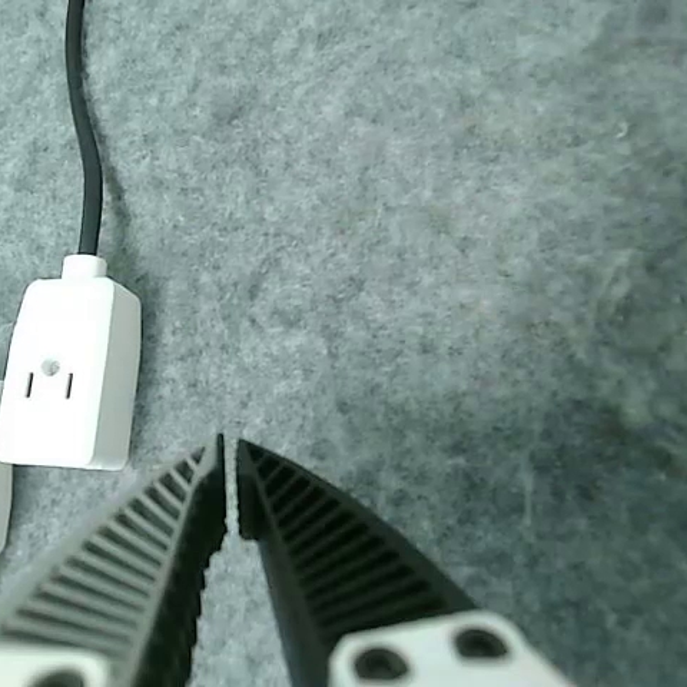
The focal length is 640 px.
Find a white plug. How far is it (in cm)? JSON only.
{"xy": [66, 414], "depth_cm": 16.2}
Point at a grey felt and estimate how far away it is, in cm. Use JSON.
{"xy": [428, 239], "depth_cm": 16.2}
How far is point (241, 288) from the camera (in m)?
0.176
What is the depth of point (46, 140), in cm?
21.4
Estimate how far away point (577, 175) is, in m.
0.153
